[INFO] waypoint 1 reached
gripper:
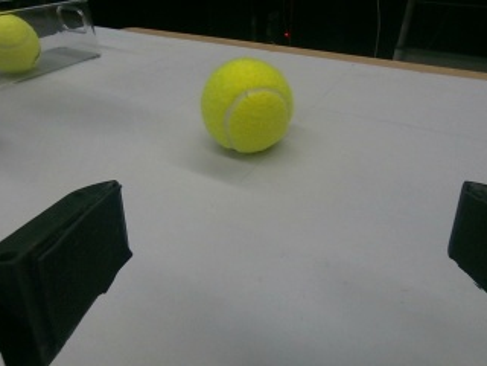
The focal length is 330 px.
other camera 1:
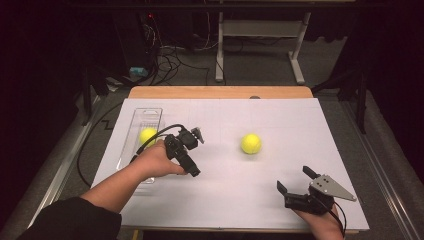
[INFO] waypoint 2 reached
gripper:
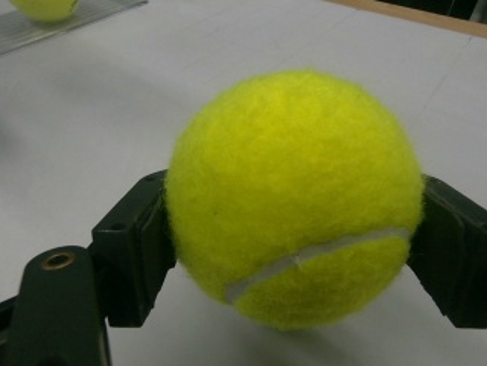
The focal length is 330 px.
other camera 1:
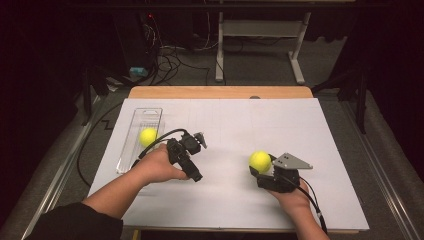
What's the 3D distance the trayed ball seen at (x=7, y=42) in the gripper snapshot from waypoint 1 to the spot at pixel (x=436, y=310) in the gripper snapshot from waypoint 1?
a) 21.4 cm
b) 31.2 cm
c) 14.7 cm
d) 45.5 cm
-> d
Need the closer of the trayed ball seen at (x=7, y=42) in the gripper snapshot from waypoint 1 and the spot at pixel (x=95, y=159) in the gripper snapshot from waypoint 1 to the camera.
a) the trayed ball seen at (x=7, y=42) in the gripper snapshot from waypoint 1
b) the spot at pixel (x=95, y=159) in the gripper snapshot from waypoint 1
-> b
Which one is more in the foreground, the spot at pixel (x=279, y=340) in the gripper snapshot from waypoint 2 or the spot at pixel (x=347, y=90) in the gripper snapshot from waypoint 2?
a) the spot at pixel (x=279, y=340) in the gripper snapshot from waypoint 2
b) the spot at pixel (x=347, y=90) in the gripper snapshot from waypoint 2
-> b
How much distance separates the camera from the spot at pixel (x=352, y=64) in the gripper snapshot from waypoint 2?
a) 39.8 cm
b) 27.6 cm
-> b
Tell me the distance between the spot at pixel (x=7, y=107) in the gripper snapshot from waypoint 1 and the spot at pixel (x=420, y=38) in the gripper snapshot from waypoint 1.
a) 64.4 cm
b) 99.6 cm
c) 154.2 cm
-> c
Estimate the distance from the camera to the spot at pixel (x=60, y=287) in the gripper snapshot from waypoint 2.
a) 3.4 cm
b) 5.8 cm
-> b
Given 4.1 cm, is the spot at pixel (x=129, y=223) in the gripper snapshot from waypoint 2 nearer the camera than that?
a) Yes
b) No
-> b
